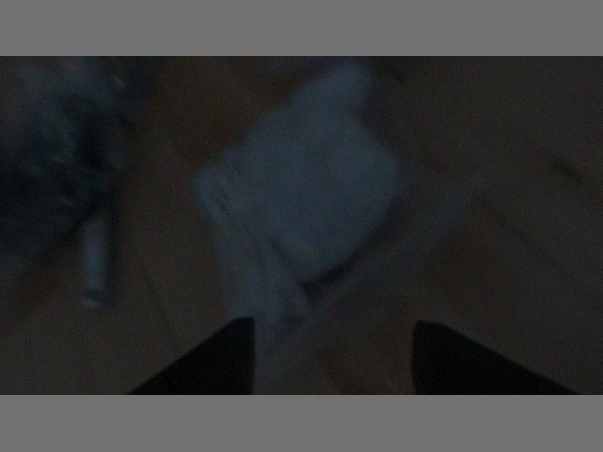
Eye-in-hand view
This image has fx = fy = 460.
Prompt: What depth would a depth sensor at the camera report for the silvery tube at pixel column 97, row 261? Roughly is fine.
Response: Around 212 mm.

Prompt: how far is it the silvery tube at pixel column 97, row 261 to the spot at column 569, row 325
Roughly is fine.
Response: Around 190 mm.

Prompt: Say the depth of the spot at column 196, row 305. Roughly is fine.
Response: Around 189 mm.

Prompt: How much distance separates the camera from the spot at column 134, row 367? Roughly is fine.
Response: Around 190 mm.

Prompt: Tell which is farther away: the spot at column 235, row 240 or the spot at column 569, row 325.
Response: The spot at column 235, row 240.

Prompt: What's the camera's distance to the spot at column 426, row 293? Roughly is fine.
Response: Around 153 mm.

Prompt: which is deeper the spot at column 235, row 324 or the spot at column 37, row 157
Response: The spot at column 37, row 157.

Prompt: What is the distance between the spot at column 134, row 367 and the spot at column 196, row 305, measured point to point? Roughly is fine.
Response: Around 38 mm.

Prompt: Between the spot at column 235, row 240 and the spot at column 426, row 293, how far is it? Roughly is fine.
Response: Around 70 mm.

